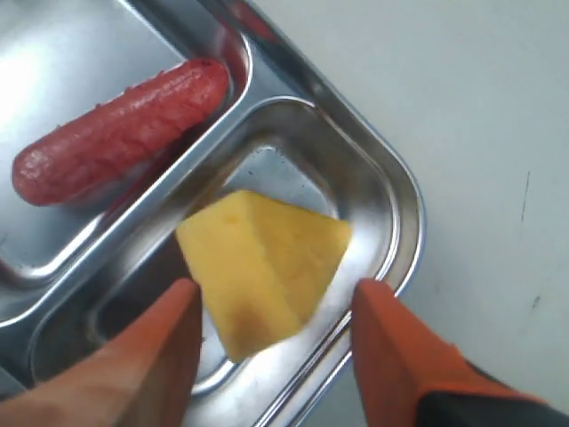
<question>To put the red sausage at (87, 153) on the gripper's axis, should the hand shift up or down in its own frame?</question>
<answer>up</answer>
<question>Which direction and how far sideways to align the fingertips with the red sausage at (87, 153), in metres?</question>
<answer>0.076 metres left</answer>
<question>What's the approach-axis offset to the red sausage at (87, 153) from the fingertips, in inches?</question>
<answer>2.7 inches</answer>
